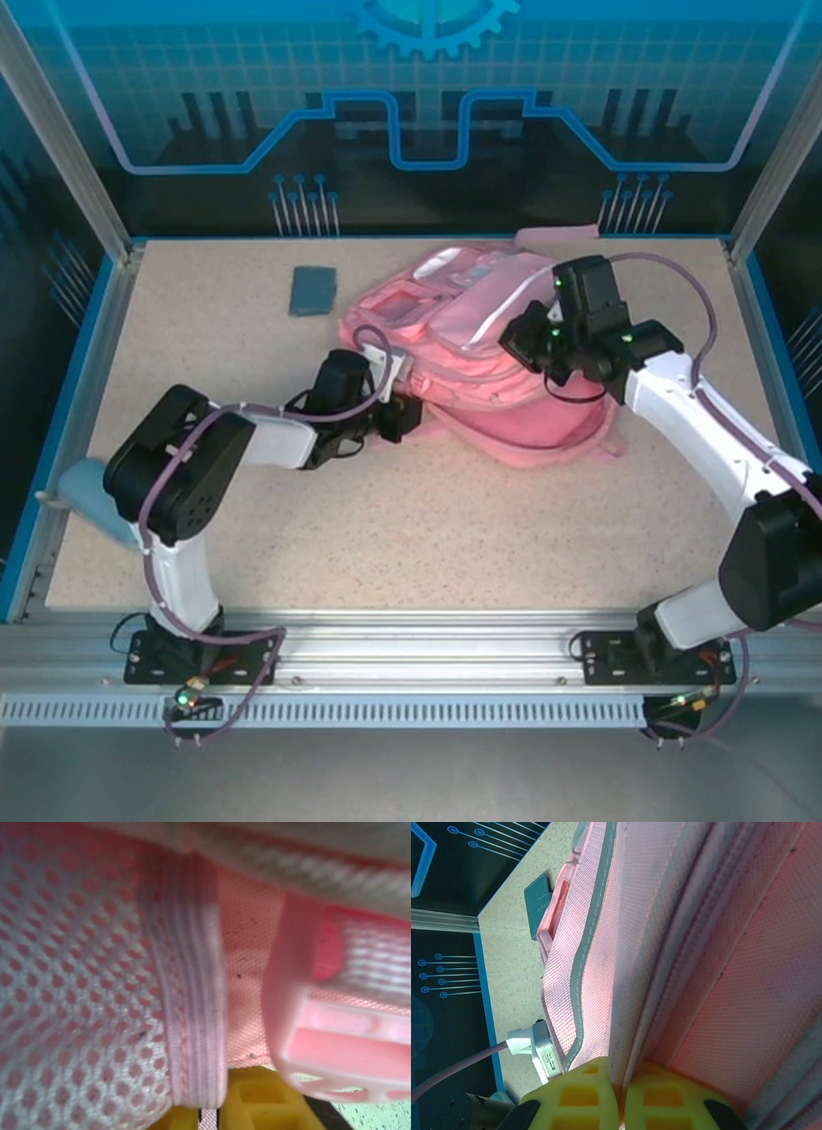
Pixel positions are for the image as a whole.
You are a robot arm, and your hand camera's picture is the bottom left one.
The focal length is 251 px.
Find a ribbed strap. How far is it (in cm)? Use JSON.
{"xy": [193, 1002], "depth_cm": 5.7}
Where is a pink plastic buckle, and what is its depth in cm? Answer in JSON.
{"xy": [340, 1040], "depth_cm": 6.5}
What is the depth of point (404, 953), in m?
0.06
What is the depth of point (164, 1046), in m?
0.06
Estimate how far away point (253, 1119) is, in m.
0.06
